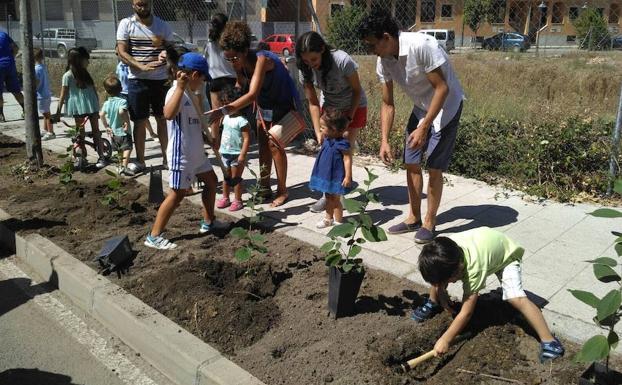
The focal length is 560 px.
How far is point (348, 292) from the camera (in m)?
3.492
